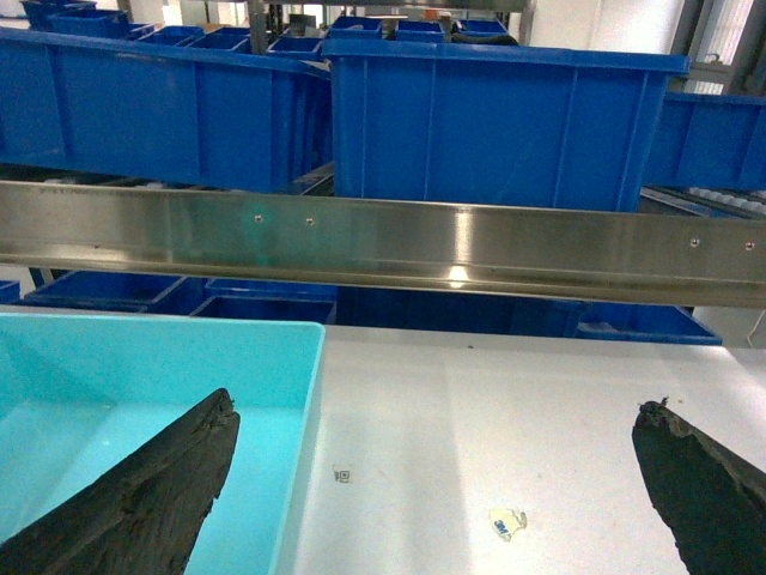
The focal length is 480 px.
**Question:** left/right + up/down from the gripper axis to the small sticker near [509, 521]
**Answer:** Move 7.9 cm to the right and 26.8 cm down.

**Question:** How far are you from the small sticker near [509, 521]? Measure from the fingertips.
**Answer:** About 32.4 cm from the small sticker near [509, 521].

